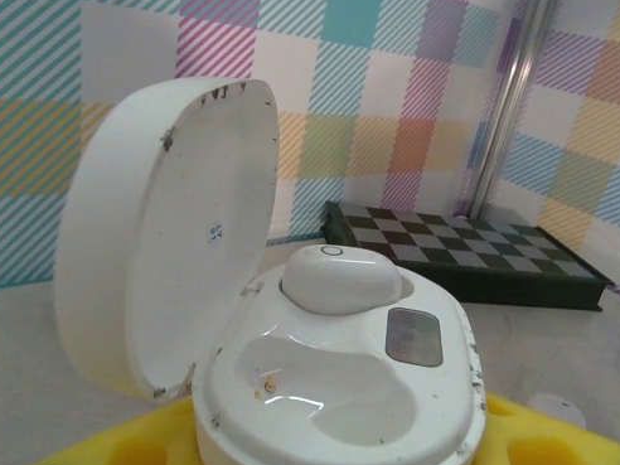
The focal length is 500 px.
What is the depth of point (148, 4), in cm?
45.1
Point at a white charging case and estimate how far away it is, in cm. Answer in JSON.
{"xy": [340, 421], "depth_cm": 6.0}
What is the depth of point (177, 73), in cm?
49.5
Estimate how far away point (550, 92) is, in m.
0.84
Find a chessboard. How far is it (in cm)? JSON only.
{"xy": [503, 264], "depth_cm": 62.4}
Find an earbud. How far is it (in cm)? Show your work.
Location: (329, 280)
Opposite edges: (281, 279), (401, 279)
Apparent size = 401 − 281 = 120 px
Real size ≈ 2.1 cm
Depth = focal length × real size / apparent size = 500 × 2.1 / 120 = 8.8 cm
